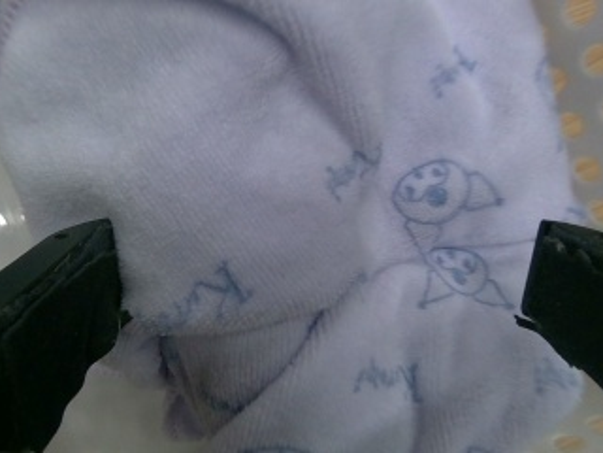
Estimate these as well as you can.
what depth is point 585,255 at ~3.0 inches
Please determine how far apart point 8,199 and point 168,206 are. ~3.8 inches
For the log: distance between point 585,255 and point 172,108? ~3.3 inches
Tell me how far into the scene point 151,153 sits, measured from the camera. ~3.1 inches
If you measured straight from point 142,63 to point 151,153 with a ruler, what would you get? ~0.8 inches
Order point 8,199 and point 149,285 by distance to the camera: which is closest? point 149,285
